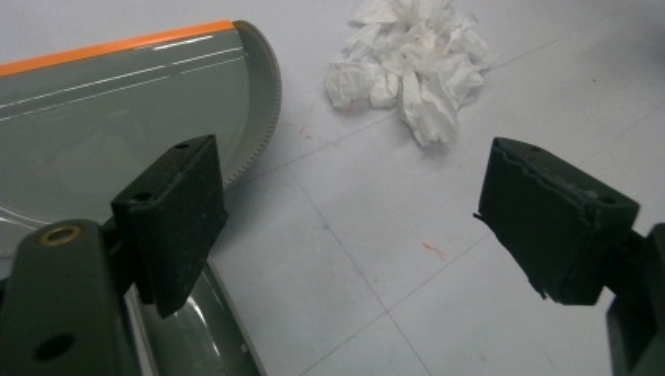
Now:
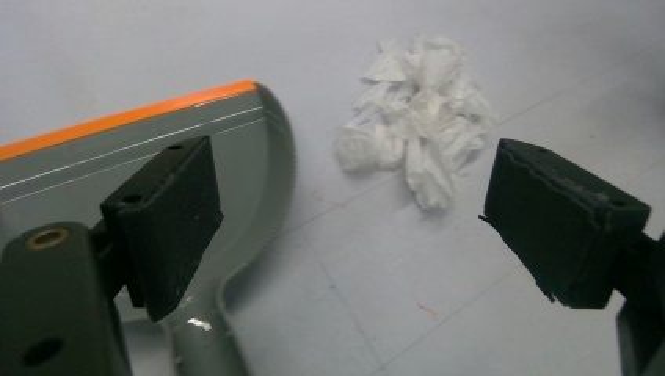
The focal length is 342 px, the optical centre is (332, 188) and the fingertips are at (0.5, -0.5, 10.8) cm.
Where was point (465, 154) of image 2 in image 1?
[464, 91]
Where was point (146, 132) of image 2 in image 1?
[107, 70]
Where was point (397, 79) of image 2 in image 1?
[388, 20]
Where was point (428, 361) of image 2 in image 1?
[438, 303]
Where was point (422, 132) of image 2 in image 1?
[418, 65]
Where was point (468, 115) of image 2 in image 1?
[465, 51]
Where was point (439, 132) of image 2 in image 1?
[437, 64]
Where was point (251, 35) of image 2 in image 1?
out of view
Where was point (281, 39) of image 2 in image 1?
out of view
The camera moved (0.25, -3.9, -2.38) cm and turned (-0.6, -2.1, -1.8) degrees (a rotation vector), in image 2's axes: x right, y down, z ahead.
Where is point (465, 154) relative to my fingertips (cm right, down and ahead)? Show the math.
Match in image 1: (464, 91)
Lens distortion: small
With the camera's turn undone = (464, 91) rotated by (0.6, 2.1, 1.8) degrees = (482, 90)
Parallax in y = 90 - 154 = -64 px
Pixels from centre = 90 - 188 = -98 px
Depth = (focal length * move down - pixels from centre * move ahead) / parallax = (342 * (-3.9) - (-98) * (-2.38)) / (-64) = (-1333.8 - 233.24) / (-64) = -1567.04 / (-64) = 24.5 cm
Right of the camera = (x - centre x) * depth / focal length = (465 - 332) * 24.5 / 342 = 9.5 cm
Down from the camera = (y - centre y) * depth / focal length = (154 - 188) * 24.5 / 342 = -2.4 cm
From the fingertips = (right, down, depth) - fingertips = (9.5, -2.4, 24.5) - (0.5, -0.5, 10.8) = (9.0, -1.9, 13.7) cm
Is that point where the fingertips would close? no
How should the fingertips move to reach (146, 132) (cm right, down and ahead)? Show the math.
Match in image 1: (107, 70)
Lens distortion: small
With the camera's turn undone = (107, 70) rotated by (0.6, 2.1, 1.8) degrees = (128, 62)
Parallax in y = 62 - 132 = -70 px
Pixels from centre = 62 - 188 = -126 px
Depth = (focal length * move down - pixels from centre * move ahead) / parallax = (342 * (-3.9) - (-126) * (-2.38)) / (-70) = (-1333.8 - 299.88) / (-70) = -1633.68 / (-70) = 23.3 cm
Right of the camera ≈ -12.8 cm
Down from the camera ≈ -3.9 cm
From the fingertips = (right, down, depth) - fingertips = (-12.8, -3.9, 23.3) - (0.5, -0.5, 10.8) = (-13.3, -3.4, 12.5) cm
Is that point where the fingertips would close? no
